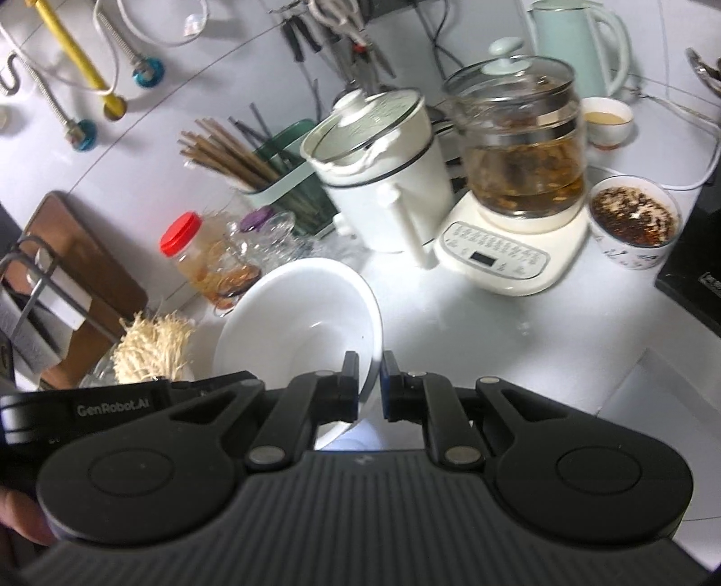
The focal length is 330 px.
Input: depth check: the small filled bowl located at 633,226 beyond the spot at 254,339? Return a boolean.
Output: true
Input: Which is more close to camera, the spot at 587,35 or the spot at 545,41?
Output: Looks like the spot at 587,35.
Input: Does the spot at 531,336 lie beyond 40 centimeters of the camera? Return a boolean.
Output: false
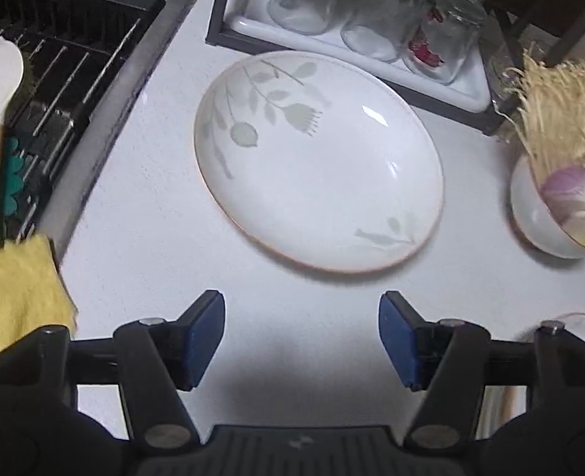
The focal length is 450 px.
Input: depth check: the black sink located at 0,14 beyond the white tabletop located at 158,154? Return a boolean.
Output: true
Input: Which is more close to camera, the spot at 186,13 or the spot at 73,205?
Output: Looks like the spot at 73,205.
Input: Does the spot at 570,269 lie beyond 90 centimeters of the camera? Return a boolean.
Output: false
